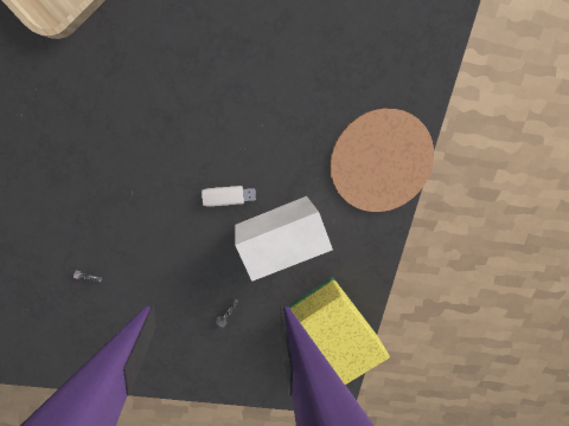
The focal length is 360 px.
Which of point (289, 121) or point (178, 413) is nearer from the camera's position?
point (289, 121)

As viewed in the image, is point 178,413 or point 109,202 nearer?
point 109,202

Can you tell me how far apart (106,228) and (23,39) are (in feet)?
0.585

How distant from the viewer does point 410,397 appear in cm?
159.6

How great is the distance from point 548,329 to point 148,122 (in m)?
1.822

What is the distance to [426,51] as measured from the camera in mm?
331

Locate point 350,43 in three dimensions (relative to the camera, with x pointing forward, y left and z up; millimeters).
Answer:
(319, -57, 149)

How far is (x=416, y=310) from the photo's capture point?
57.54 inches

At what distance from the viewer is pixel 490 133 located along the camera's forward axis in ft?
4.190

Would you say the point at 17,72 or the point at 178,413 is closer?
the point at 17,72

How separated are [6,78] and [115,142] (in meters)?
0.104

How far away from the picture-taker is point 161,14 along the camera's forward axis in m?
0.290

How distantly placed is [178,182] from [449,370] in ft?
5.347

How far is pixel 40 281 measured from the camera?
345mm

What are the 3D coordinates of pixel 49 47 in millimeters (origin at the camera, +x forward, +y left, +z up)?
(284, 201, 141)

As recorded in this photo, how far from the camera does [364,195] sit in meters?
0.360

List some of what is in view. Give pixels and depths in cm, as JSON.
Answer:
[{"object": "bolt", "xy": [225, 315], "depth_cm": 37.6}, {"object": "coaster", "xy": [382, 160], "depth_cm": 35.1}, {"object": "block", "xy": [281, 238], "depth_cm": 30.9}, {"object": "sponge", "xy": [339, 330], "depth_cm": 36.1}, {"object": "plug", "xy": [228, 195], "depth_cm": 33.6}]

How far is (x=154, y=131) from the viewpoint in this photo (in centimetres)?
31.7
